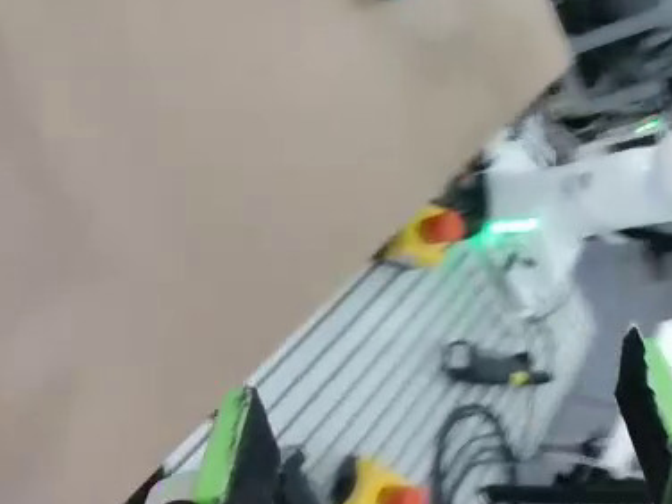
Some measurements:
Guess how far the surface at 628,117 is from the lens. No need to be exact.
263 cm.
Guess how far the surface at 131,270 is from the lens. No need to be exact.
46 cm.
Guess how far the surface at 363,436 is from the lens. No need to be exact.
76 cm.
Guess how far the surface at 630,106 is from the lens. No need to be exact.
248 cm.
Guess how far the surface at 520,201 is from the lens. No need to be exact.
92 cm.
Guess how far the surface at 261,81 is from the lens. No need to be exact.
56 cm.
